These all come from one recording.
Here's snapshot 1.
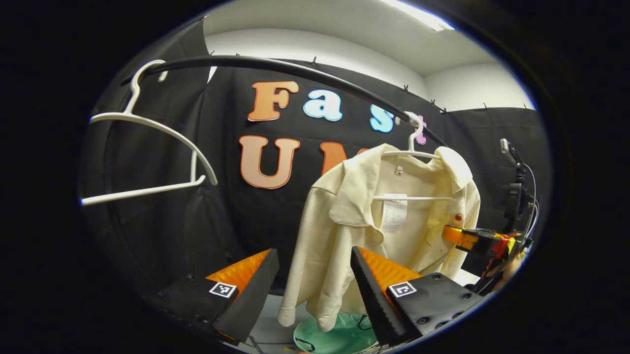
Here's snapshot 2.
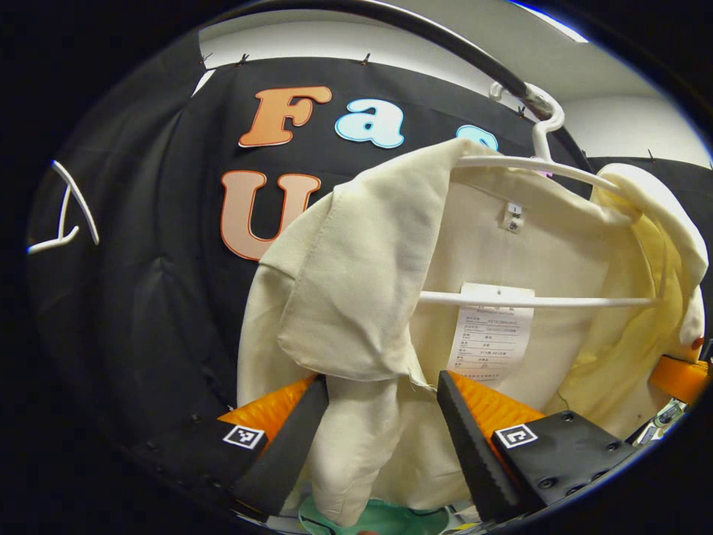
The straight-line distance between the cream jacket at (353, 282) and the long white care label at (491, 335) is 8.7 centimeters.
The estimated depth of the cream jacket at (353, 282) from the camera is 10.0 centimeters.
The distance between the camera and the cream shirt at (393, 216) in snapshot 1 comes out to 26.7 centimeters.
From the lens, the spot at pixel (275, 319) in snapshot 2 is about 11.8 centimeters away.
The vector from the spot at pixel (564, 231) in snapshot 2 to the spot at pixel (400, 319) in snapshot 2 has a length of 12.8 centimeters.
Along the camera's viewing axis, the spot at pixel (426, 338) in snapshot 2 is 12.3 centimeters out.
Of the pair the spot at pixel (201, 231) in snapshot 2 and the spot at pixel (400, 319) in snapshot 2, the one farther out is the spot at pixel (201, 231) in snapshot 2.
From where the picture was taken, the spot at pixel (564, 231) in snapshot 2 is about 10.9 centimeters away.
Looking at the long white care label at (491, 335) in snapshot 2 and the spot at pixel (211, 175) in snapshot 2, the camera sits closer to the long white care label at (491, 335) in snapshot 2.
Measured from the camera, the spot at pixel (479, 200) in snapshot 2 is 11.8 centimeters away.
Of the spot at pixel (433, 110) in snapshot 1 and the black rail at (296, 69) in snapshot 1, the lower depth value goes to the black rail at (296, 69) in snapshot 1.
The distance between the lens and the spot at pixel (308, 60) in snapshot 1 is 84.0 centimeters.
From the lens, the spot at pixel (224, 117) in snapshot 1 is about 78.6 centimeters away.
